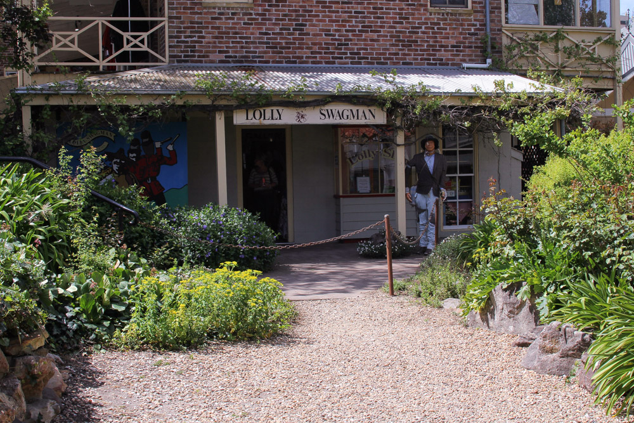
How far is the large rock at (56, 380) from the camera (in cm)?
391.8
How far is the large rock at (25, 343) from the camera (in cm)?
377.1
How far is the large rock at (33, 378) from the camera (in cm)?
365.8
